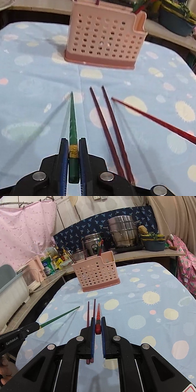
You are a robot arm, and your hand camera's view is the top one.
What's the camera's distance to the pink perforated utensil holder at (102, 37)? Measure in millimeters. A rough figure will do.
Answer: 370
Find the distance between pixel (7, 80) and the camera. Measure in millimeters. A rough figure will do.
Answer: 302
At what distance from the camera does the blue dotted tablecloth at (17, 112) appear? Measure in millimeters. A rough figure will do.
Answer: 256
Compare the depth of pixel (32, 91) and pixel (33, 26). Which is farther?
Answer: pixel (33, 26)
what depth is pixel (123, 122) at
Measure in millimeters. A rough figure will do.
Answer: 303
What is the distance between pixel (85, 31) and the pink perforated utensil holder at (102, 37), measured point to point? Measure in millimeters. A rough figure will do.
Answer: 42
